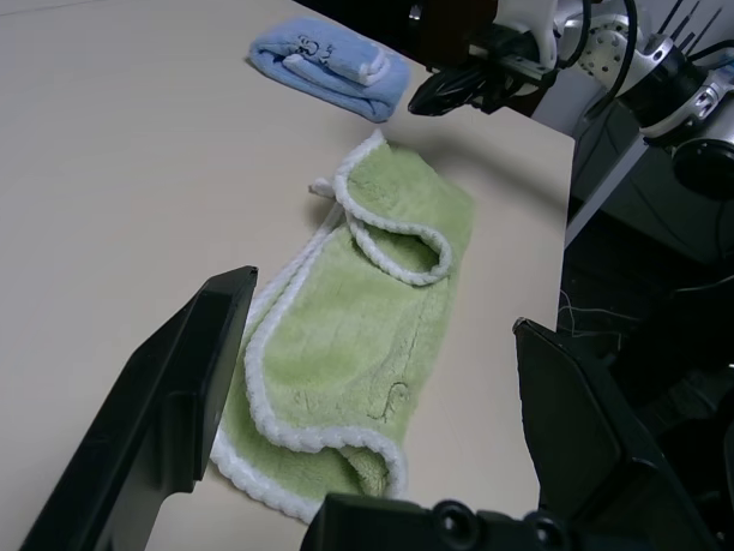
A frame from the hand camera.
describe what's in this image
A gripper's open black jaws are over a partly folded green cloth with white braided trim on a pale table, with a folded blue cloth behind it and robot arm parts at the upper right.
Give me the range from the camera to point (331, 366). Use inches.
9.9 in.
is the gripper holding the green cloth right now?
No, the green cloth is lying on the table between the open jaws.
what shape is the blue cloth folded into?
It's folded into a roughly rectangular bundle.
